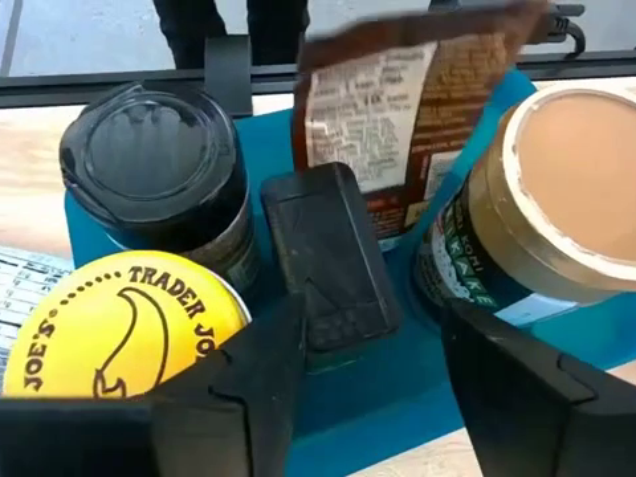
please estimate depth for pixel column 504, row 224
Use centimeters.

10.7 cm

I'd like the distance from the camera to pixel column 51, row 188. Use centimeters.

21.8 cm

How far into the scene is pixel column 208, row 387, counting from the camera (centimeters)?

6.2 cm

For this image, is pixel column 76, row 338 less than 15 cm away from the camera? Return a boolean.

true

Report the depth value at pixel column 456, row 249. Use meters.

0.133 m

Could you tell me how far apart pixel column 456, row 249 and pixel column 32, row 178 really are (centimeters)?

20.9 cm

